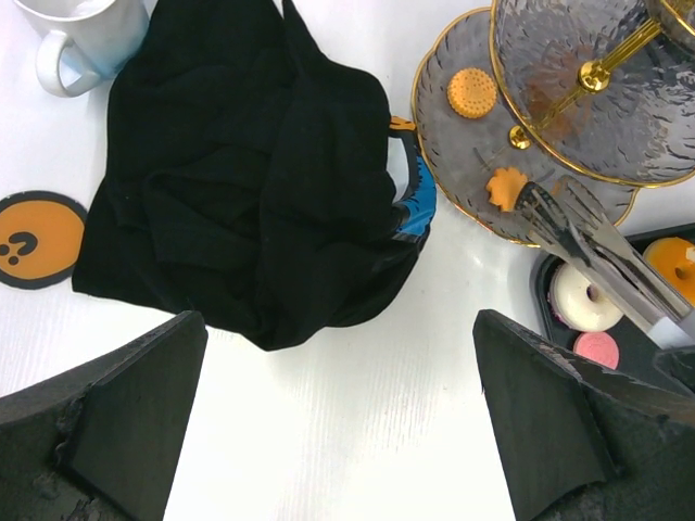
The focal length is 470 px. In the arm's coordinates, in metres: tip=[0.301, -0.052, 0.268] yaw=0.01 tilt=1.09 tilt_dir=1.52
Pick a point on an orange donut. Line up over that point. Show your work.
Orange donut: pixel (674, 257)
Going straight down, the gripper lands at: (305, 343)
Error right in the image ≈ 0.343 m
Error up in the image ≈ 0.080 m
Image right, in the arm's axes = (cos(yaw), sin(yaw)) = (cos(0.01), sin(0.01)) = (1.000, 0.010)
Image up, in the arm's axes = (-sin(yaw), cos(yaw)) = (-0.010, 1.000)
Move = error right × image right + error up × image up = 0.343 × (1.000, 0.010) + 0.080 × (-0.010, 1.000) = (0.342, 0.083) m
Goal = tip + move = (0.301, -0.052) + (0.342, 0.083) = (0.643, 0.031) m
Length of the move = √(0.342² + 0.083²) = 0.352 m
Lined up before the move (within 0.02 m)? 0.352 ≥ 0.02, so no
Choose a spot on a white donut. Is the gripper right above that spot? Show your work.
White donut: pixel (585, 309)
Going straight down, the gripper lands at: (305, 343)
Error right in the image ≈ 0.247 m
Error up in the image ≈ 0.030 m
Image right, in the arm's axes = (cos(yaw), sin(yaw)) = (cos(0.01), sin(0.01)) = (1.000, 0.010)
Image up, in the arm's axes = (-sin(yaw), cos(yaw)) = (-0.010, 1.000)
Move = error right × image right + error up × image up = 0.247 × (1.000, 0.010) + 0.030 × (-0.010, 1.000) = (0.247, 0.032) m
Goal = tip + move = (0.301, -0.052) + (0.247, 0.032) = (0.548, -0.020) m
Length of the move = √(0.247² + 0.032²) = 0.249 m
Lined up (within 0.02 m)? 0.249 ≥ 0.02, so no
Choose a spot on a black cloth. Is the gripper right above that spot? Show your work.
Black cloth: pixel (243, 223)
Going straight down, the gripper lands at: (305, 343)
Error right in the image ≈ -0.049 m
Error up in the image ≈ 0.091 m
Image right, in the arm's axes = (cos(yaw), sin(yaw)) = (cos(0.01), sin(0.01)) = (1.000, 0.010)
Image up, in the arm's axes = (-sin(yaw), cos(yaw)) = (-0.010, 1.000)
Move = error right × image right + error up × image up = -0.049 × (1.000, 0.010) + 0.091 × (-0.010, 1.000) = (-0.050, 0.091) m
Goal = tip + move = (0.301, -0.052) + (-0.050, 0.091) = (0.251, 0.039) m
Length of the move = √((-0.050)² + 0.091²) = 0.104 m
Lined up (within 0.02 m)? 0.104 ≥ 0.02, so no
